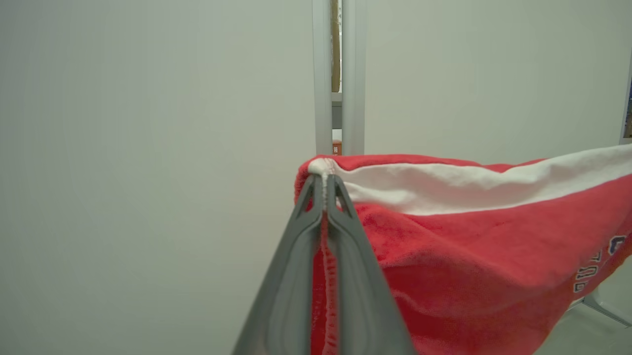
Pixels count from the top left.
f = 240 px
Operator: Depth order question: does the spot at (78,122) come after the spot at (185,292) going away from the camera? Write 1 for yes and 0 for no.
Robot: 0
Operator: Depth order question: does the spot at (381,49) come after the spot at (90,133) going away from the camera? Write 1 for yes and 0 for no.
Robot: 1
Operator: Please determine how far apart the spot at (381,49) and the spot at (337,80) are. Roughly is fine. Reply in plain English.
Robot: Just about 4 inches.
Operator: I'd like the distance from the camera to the spot at (90,313). Roughly is fine. Reply in plain English.
Robot: 13 inches from the camera.
Operator: Report the point-to-point distance between the spot at (78,122) and the spot at (185,292). Roughly is fine. Reply in plain English.
Robot: It comes to 11 inches.
